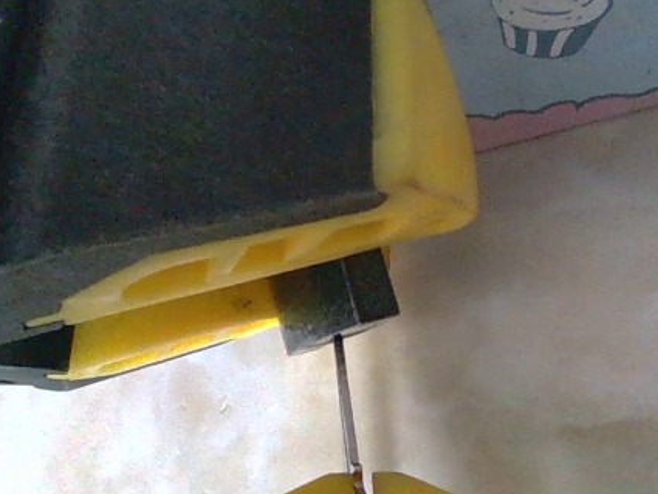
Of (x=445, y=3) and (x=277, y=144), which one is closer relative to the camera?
(x=277, y=144)

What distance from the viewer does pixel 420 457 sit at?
0.354 feet

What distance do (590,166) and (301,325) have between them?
60mm

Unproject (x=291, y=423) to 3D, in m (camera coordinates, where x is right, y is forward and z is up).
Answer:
(-0.008, 0.132, -0.039)

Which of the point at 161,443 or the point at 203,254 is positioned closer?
the point at 203,254

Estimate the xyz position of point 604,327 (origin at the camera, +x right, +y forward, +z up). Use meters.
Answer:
(0.045, 0.096, -0.013)

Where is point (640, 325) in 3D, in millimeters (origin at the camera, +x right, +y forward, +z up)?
(49, 92, -12)

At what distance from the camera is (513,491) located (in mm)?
94

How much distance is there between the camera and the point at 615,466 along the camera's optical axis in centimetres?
8.6

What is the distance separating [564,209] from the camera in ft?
0.36

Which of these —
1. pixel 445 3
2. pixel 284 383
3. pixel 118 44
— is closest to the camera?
pixel 118 44

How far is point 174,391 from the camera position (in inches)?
6.53

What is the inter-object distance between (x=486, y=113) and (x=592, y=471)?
0.209 ft

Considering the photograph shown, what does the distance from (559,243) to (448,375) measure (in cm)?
3.1

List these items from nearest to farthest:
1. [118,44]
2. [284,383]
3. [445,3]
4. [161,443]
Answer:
[118,44], [445,3], [284,383], [161,443]

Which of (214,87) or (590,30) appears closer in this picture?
(214,87)

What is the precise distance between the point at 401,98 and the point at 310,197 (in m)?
0.02

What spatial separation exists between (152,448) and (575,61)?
0.447ft

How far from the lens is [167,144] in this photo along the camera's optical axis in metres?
0.06

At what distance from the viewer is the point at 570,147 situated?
0.12 m

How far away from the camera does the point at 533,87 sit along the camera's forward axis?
0.10m

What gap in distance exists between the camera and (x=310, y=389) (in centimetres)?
13.3

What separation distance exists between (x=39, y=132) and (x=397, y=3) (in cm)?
4.4
